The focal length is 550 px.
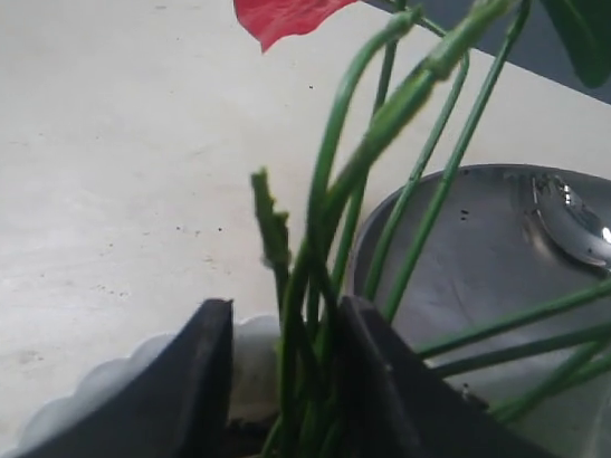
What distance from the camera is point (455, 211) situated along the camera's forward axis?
31.7 cm

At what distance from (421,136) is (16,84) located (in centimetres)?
28.2

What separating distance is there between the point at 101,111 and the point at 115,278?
151mm

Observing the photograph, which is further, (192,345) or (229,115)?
(229,115)

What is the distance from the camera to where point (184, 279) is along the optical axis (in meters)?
0.260

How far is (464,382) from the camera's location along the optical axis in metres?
0.238

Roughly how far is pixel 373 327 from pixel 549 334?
0.637ft

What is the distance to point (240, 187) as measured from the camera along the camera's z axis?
31.7 cm

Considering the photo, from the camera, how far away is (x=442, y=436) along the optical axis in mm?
71

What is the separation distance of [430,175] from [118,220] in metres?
0.179

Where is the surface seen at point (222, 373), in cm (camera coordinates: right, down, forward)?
(-1.5, 2.6, 10.2)

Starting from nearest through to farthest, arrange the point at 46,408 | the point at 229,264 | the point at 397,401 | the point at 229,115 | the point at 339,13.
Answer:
1. the point at 397,401
2. the point at 46,408
3. the point at 229,264
4. the point at 229,115
5. the point at 339,13

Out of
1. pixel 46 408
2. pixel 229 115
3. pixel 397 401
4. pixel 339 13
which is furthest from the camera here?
pixel 339 13

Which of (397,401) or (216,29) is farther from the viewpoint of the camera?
(216,29)

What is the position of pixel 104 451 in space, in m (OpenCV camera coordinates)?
(-0.023, 0.026, 0.065)

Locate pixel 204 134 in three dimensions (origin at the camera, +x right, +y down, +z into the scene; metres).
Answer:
(-0.065, -0.061, 0.352)

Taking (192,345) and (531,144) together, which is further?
(531,144)

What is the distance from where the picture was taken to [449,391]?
8.3 centimetres

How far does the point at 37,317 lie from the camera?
23.4 cm

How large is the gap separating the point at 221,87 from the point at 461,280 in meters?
0.225

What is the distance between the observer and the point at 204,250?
276mm

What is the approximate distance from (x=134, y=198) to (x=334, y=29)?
0.294 meters

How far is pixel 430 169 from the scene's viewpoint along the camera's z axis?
1.176 ft
